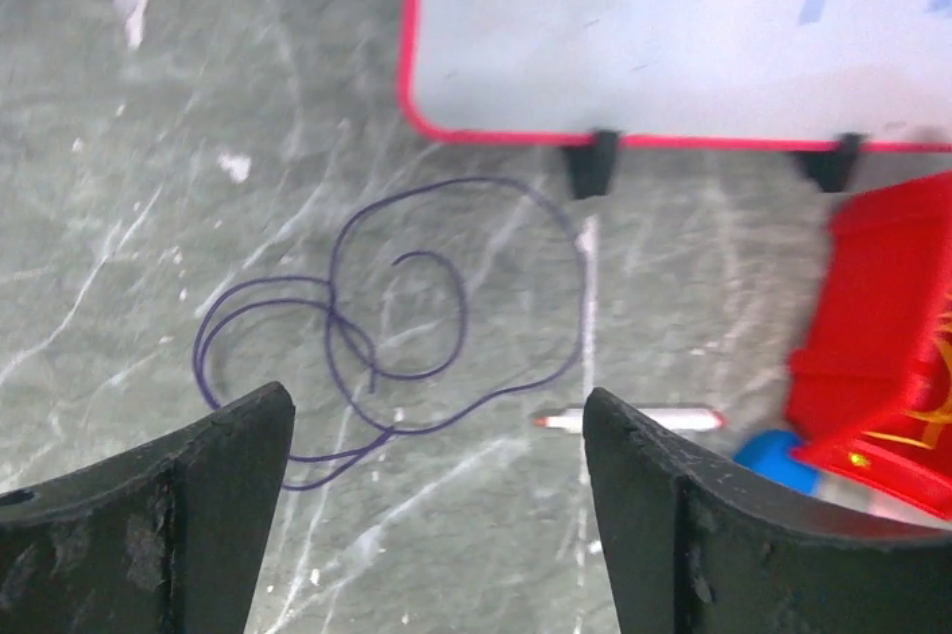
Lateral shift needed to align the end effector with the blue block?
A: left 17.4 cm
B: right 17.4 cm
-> B
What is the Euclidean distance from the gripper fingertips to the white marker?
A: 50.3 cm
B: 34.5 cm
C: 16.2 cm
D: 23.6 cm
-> C
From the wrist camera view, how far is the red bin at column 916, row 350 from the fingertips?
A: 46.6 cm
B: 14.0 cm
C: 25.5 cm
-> C
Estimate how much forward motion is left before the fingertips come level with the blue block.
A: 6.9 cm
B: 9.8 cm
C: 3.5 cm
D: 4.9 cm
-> A
